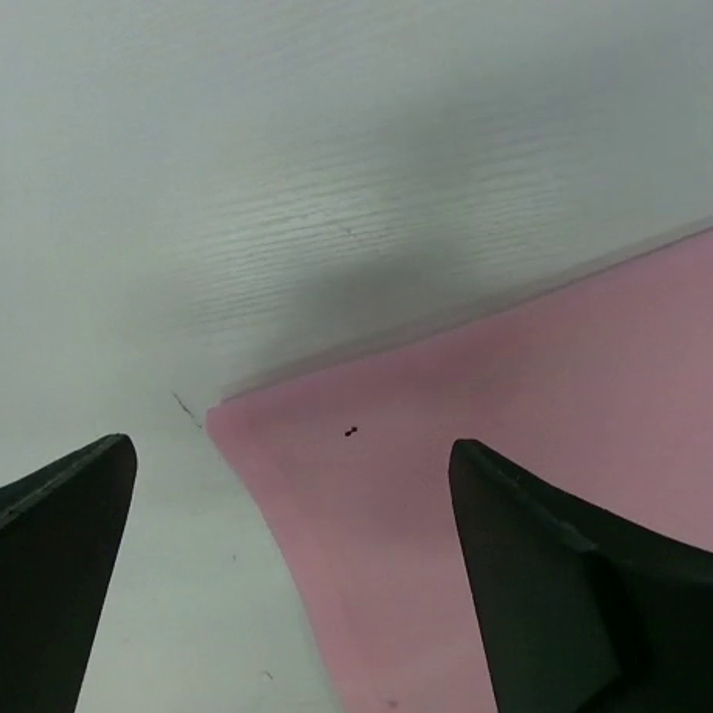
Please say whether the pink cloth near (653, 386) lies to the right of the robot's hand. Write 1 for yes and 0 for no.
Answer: 1
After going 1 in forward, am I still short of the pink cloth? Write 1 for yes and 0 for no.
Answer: 1
